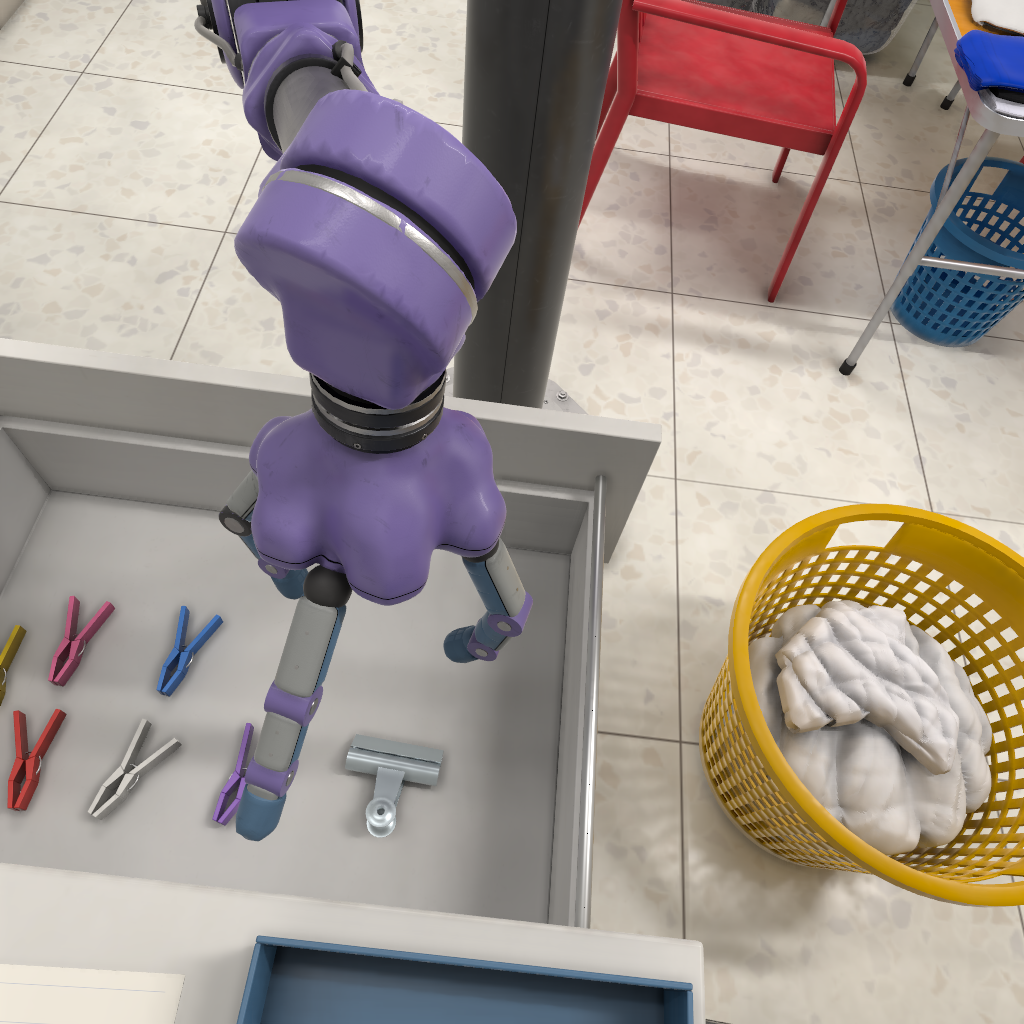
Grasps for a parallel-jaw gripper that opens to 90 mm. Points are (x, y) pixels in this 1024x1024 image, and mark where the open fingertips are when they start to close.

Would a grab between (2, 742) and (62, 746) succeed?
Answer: Yes

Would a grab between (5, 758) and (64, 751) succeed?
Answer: Yes

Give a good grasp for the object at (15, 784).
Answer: [[3, 761], [60, 759]]

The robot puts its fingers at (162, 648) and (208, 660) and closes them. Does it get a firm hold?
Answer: Yes

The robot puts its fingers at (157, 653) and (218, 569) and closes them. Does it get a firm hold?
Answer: No

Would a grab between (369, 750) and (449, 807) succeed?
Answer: No

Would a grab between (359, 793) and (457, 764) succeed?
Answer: Yes

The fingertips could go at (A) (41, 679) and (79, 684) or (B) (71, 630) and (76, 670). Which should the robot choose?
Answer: A

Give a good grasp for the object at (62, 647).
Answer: [[54, 640], [101, 647]]

